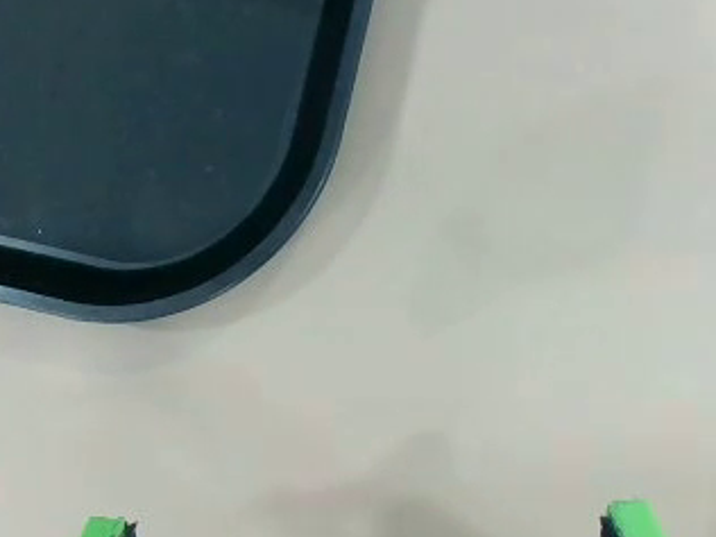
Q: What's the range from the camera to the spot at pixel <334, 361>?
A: Roughly 20.7 centimetres
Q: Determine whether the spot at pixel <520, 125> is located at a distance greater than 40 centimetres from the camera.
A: No
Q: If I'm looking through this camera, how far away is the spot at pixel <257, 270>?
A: Roughly 21.0 centimetres
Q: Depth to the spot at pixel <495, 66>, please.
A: Roughly 21.3 centimetres
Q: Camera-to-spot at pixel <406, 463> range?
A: Roughly 20.4 centimetres
